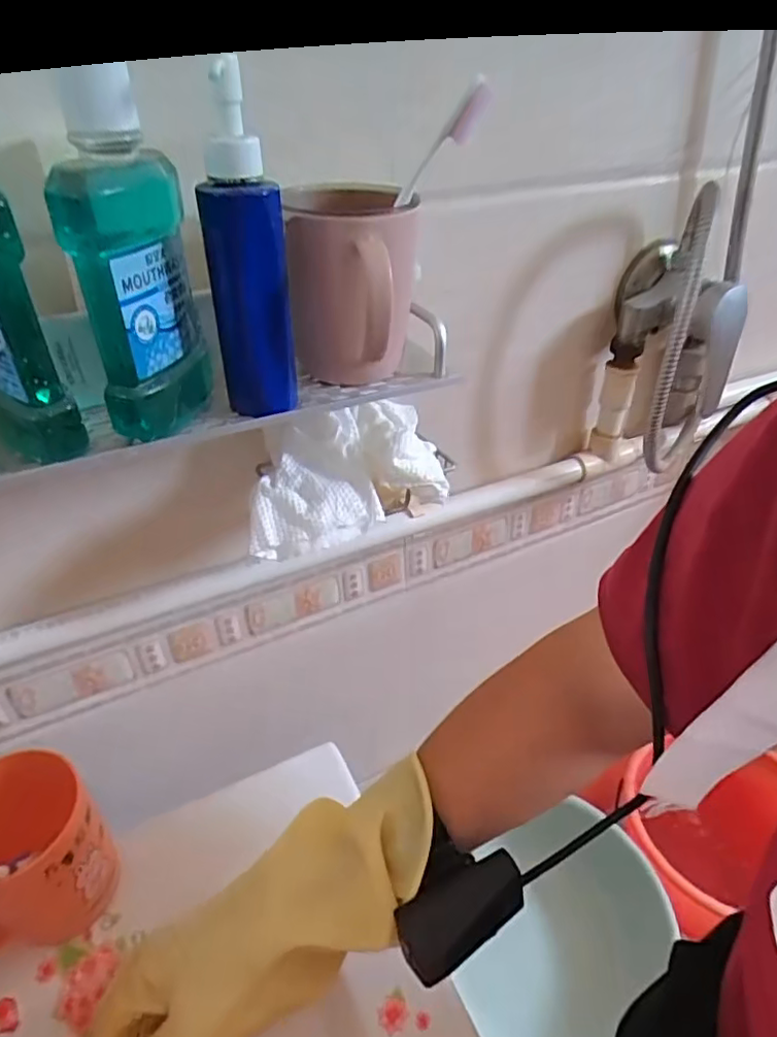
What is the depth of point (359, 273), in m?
0.362
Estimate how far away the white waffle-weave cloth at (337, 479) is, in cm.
44.9
